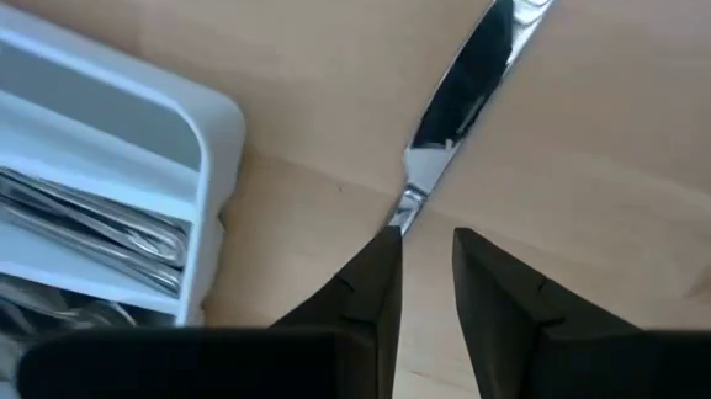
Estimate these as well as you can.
- offset fingertips→the slim silver table knife at (513, 16), gripper frame, all three axes
Answer in cm.
- 3.4 cm to the right; 6.0 cm up; 6.4 cm forward.
